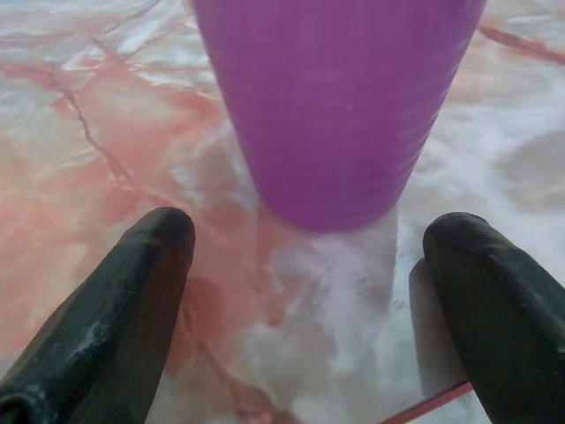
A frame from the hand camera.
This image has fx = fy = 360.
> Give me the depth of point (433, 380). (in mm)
about 83 mm
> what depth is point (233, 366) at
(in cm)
about 8.9 cm
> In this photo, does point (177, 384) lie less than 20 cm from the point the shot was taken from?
yes
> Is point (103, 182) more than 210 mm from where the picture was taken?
no
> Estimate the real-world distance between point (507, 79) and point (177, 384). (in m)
about 0.198 m
